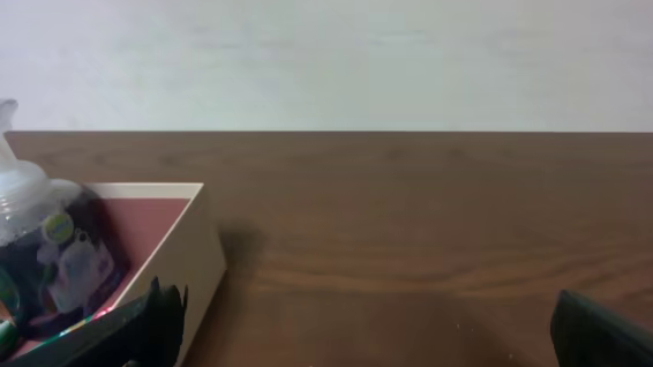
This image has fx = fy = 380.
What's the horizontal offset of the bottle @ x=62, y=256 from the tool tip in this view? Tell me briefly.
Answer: 225 mm to the left, more or less.
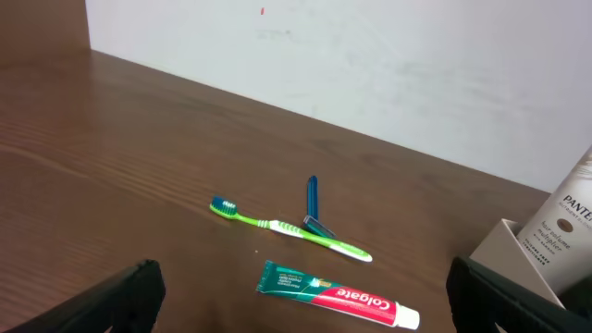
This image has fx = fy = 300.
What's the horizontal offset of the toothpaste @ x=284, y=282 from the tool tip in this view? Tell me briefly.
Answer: 12 mm to the left, more or less.
